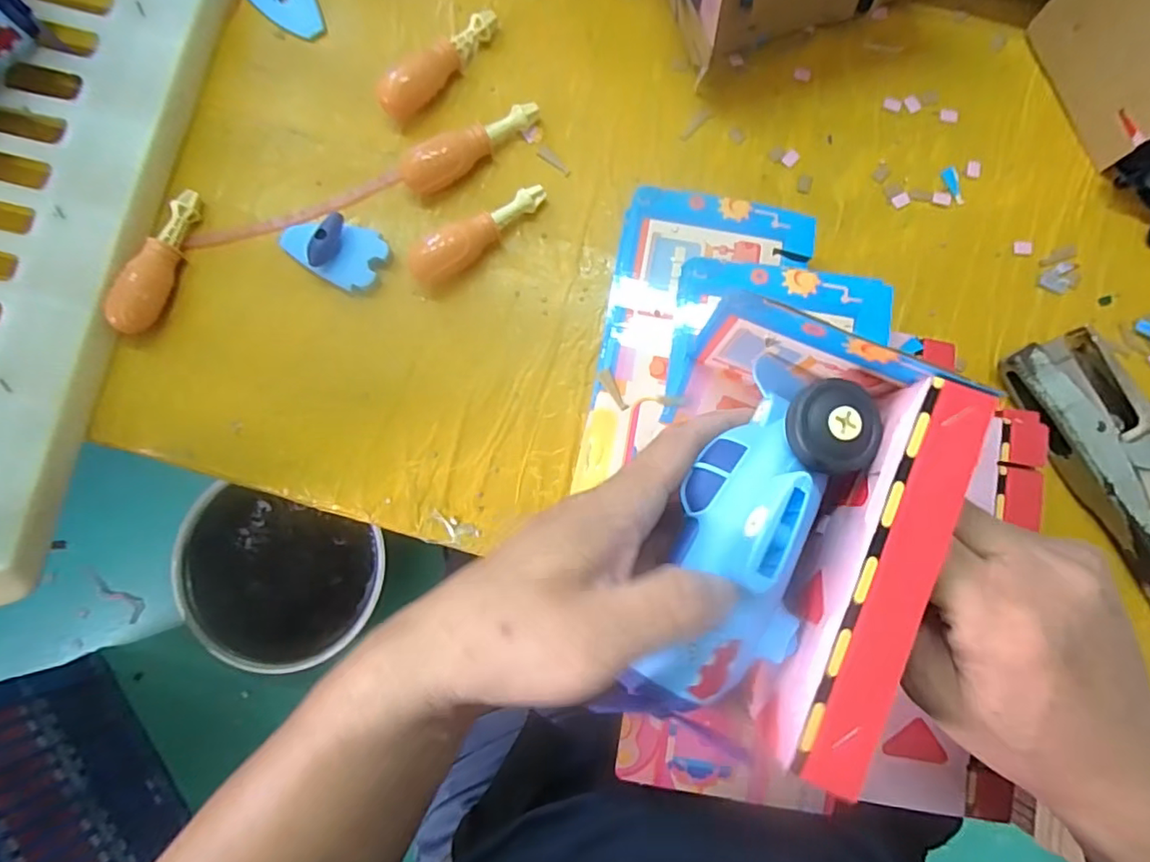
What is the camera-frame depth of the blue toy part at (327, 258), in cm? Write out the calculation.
Opposite edges: (283, 231), (375, 283)
Actual span across the line of sight: about 6.6 cm
Span in the image = sqrt((375 - 283)^2 + (283 - 231)^2) = 106 px
Focal length: about 570 px
Distance from the camera = focal length * actual span / span in the image = 570 * 6.6 / 106 = 35.5 cm
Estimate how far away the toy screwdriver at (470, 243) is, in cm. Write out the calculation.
Opposite edges: (415, 278), (542, 186)
Actual span across the line of sight: about 9.7 cm
Span in the image = sqrt((542 - 415)^2 + (278 - 186)^2) = 157 px
Distance from the camera = focal length * actual span / span in the image = 570 * 9.7 / 157 = 35.2 cm
